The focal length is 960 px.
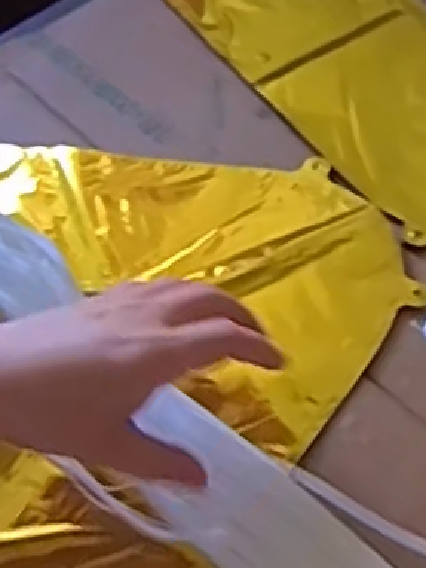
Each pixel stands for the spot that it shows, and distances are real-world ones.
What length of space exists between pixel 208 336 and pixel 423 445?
0.146 meters

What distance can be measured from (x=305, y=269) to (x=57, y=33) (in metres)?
0.273

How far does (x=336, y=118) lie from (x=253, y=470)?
0.825 ft

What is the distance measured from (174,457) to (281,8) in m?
0.387

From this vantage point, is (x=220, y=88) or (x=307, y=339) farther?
(x=220, y=88)

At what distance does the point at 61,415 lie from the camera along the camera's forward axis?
1.281ft

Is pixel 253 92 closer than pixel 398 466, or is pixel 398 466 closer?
pixel 398 466

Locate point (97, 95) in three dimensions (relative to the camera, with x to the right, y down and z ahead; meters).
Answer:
(-0.074, -0.121, 0.627)

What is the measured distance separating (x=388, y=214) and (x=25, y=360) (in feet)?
0.838

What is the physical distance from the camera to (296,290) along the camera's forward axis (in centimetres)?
52.6

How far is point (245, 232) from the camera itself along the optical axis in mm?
547

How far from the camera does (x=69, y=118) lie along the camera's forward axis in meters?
0.617

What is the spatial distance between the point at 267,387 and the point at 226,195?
0.418 feet

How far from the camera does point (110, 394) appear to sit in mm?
391

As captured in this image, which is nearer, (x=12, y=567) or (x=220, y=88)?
(x=12, y=567)

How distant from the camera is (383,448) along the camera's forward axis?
1.556ft

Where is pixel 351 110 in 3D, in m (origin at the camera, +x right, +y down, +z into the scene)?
(0.088, -0.110, 0.603)

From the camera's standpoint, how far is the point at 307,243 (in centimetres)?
54.3

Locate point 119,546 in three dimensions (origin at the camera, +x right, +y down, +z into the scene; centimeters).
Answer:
(-4.5, 12.8, 47.3)

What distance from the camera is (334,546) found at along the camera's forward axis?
1.410 feet

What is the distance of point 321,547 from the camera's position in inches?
16.95
